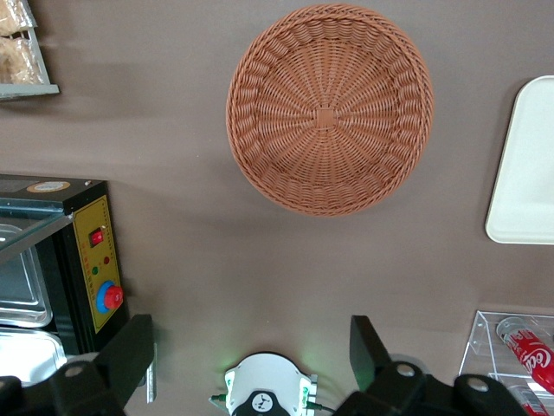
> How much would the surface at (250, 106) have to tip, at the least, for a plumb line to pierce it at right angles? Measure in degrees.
54
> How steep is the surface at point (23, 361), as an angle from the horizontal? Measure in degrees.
0
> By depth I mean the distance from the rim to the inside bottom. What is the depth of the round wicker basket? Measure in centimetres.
5
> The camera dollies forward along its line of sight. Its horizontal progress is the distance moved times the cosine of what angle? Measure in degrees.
69
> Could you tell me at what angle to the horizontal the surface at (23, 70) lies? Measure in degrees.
22
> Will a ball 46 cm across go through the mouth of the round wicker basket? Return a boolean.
false
